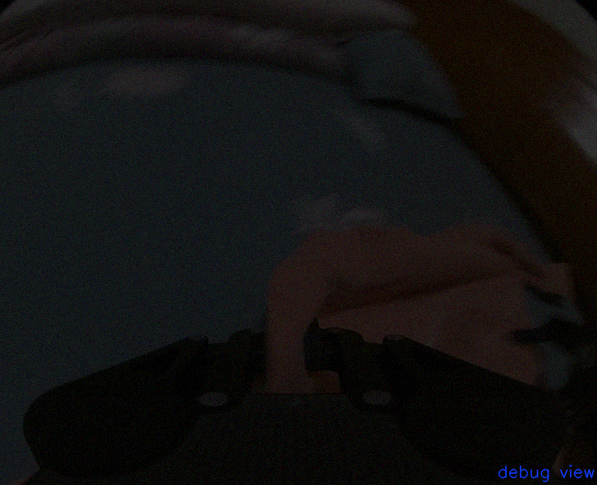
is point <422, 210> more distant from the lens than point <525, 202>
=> Nope
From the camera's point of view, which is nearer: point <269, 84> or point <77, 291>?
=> Point <77, 291>
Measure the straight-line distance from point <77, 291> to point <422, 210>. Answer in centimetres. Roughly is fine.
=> About 41 centimetres
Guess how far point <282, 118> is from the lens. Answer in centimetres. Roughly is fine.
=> About 39 centimetres
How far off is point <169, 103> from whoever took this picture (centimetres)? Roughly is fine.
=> About 32 centimetres
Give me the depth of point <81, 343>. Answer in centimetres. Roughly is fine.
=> About 13 centimetres
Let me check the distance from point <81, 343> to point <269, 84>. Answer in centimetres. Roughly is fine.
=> About 52 centimetres
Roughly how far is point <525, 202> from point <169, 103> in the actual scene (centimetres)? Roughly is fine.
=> About 91 centimetres
